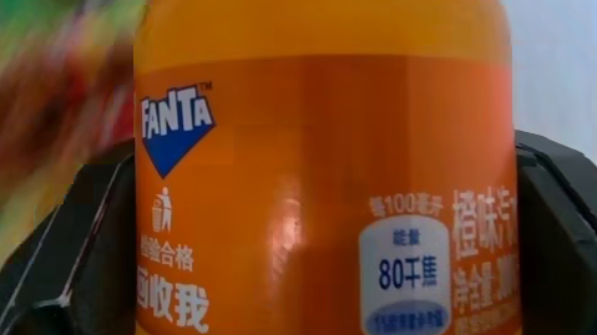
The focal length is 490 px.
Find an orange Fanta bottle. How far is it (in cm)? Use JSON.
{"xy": [323, 117], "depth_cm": 5.9}
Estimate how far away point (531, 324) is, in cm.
6.9
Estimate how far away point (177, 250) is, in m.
0.063
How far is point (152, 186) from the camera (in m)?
0.067
